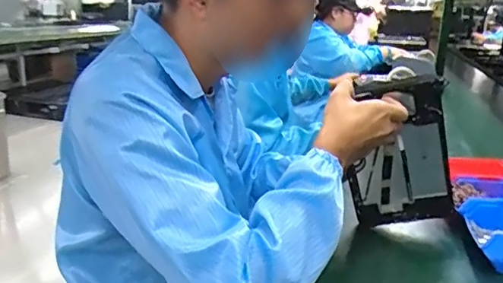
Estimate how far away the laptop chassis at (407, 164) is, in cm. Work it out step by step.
Edge pixels: (398, 79), (398, 222)
Real span: about 22.7 cm
Span in pixels = 222 - 79 = 143 px
Focal length: about 490 px
Distance from the camera = focal length * real span / span in pixels = 490 * 22.7 / 143 = 77.8 cm
